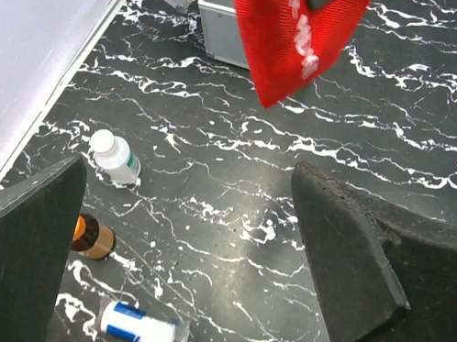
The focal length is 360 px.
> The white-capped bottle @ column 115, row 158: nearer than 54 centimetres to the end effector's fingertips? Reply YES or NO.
YES.
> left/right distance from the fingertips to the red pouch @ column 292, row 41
5.2 centimetres right.
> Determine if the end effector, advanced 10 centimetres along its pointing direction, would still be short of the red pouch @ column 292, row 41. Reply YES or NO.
NO.
